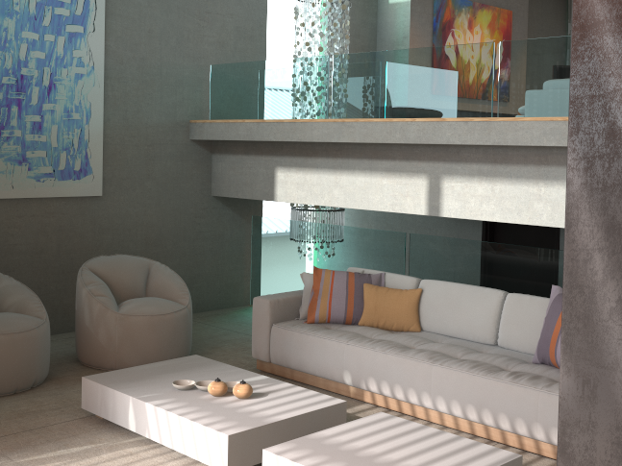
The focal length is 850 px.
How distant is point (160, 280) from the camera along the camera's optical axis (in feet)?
23.1

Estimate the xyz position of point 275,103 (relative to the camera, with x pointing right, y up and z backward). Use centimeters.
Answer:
(-33, 121, -788)

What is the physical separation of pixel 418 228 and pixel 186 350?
321cm

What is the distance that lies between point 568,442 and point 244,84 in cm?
722

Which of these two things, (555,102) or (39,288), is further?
(39,288)

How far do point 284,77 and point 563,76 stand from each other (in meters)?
2.82

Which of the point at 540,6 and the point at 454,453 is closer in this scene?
the point at 454,453

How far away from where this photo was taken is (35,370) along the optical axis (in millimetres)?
5953

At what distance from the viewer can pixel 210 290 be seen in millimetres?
8864

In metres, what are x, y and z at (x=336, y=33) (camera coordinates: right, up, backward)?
(0.28, 2.16, -9.06)

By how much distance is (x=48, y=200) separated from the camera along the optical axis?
7469mm

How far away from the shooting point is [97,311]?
647 centimetres

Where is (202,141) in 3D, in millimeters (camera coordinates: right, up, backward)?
(-1108, 932, -8613)

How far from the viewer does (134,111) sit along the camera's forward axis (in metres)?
8.00

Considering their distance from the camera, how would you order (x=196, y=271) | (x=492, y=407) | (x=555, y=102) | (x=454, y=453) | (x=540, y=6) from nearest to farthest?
(x=454, y=453) → (x=492, y=407) → (x=555, y=102) → (x=196, y=271) → (x=540, y=6)

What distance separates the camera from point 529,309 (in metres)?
5.74

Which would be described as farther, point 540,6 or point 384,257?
point 540,6

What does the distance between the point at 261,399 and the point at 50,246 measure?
3305 mm

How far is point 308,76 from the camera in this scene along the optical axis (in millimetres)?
7565

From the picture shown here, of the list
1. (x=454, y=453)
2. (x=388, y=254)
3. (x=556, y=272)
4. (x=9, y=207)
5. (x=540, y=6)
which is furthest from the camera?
(x=540, y=6)

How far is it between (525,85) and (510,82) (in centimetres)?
12

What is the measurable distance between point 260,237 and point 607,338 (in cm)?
790

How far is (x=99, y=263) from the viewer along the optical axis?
6.93 m
